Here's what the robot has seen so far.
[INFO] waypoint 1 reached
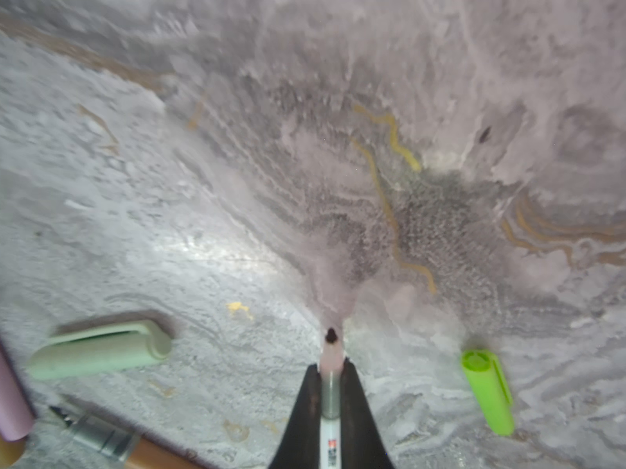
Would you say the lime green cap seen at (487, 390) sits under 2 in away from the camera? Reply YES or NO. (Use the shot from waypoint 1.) NO.
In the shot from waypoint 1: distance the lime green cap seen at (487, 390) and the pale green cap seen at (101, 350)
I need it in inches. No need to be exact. 6
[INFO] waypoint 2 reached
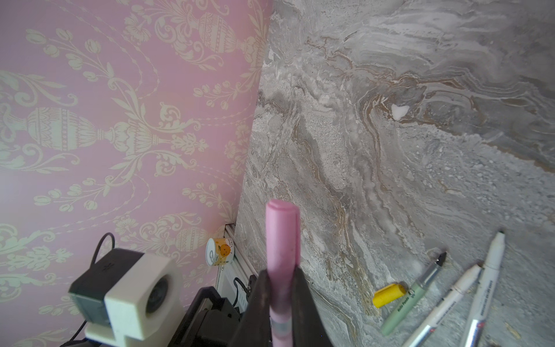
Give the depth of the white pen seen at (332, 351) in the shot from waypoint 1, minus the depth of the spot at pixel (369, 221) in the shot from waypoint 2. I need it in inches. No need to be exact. -7
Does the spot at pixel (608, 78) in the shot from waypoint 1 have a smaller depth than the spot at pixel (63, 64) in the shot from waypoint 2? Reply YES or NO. YES.
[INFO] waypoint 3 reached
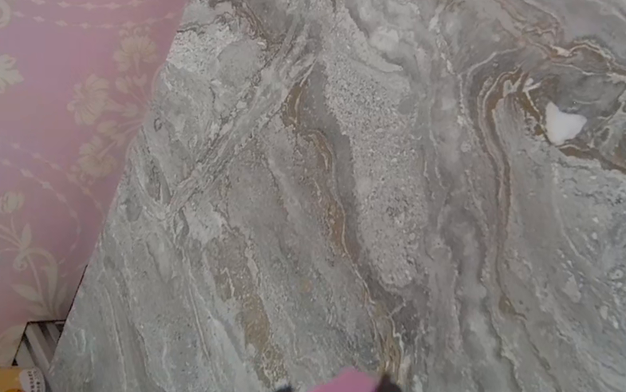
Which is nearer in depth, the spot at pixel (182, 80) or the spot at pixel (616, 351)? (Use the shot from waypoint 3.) spot at pixel (616, 351)
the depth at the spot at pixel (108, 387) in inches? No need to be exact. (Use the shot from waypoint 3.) 20
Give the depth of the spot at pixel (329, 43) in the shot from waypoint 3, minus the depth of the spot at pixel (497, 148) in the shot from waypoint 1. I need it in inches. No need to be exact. 12
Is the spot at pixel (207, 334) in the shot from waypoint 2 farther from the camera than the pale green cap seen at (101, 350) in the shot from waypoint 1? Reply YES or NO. YES.
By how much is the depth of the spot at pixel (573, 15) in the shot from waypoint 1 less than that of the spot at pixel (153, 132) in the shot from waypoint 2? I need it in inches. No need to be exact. 16
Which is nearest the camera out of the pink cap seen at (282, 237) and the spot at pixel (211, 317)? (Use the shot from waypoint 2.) pink cap seen at (282, 237)
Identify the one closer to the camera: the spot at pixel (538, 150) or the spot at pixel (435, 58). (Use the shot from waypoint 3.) spot at pixel (538, 150)
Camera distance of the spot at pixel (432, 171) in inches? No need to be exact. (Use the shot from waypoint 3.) 12
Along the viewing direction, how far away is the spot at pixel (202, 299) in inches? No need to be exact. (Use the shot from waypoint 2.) 7
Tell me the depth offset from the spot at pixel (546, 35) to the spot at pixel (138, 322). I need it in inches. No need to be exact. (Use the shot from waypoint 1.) 2
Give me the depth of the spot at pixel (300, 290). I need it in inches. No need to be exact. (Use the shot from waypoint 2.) 3
